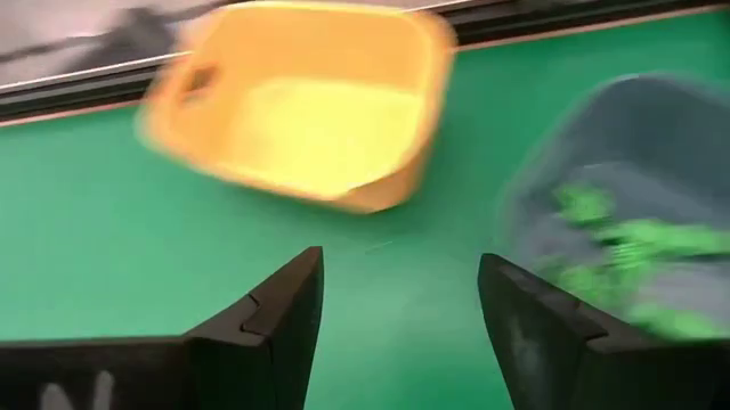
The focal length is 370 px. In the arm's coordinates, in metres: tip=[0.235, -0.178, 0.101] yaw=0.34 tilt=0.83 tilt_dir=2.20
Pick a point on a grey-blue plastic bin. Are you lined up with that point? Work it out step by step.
Grey-blue plastic bin: pixel (623, 195)
Spot straight below the gripper: (447, 317)
Error right in the image ≈ 0.095 m
Error up in the image ≈ 0.055 m
Image right, in the arm's axes = (cos(yaw), sin(yaw)) = (cos(0.34), sin(0.34)) = (0.943, 0.333)
Image up, in the arm's axes = (-sin(yaw), cos(yaw)) = (-0.333, 0.943)
Move = error right × image right + error up × image up = 0.095 × (0.943, 0.333) + 0.055 × (-0.333, 0.943) = (0.071, 0.083) m
Target = tip + move = (0.235, -0.178) + (0.071, 0.083) = (0.306, -0.095) m
Length of the move = √(0.071² + 0.083²) = 0.109 m
Lined up (within 0.02 m)? 0.109 ≥ 0.02, so no
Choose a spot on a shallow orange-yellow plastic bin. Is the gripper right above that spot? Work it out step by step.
Shallow orange-yellow plastic bin: pixel (303, 101)
Spot straight below the gripper: (447, 317)
Error right in the image ≈ -0.082 m
Error up in the image ≈ 0.144 m
Image right, in the arm's axes = (cos(yaw), sin(yaw)) = (cos(0.34), sin(0.34)) = (0.943, 0.333)
Image up, in the arm's axes = (-sin(yaw), cos(yaw)) = (-0.333, 0.943)
Move = error right × image right + error up × image up = -0.082 × (0.943, 0.333) + 0.144 × (-0.333, 0.943) = (-0.125, 0.108) m
Target = tip + move = (0.235, -0.178) + (-0.125, 0.108) = (0.110, -0.070) m
Length of the move = √((-0.125)² + 0.108²) = 0.165 m
Lined up (within 0.02 m)? 0.165 ≥ 0.02, so no
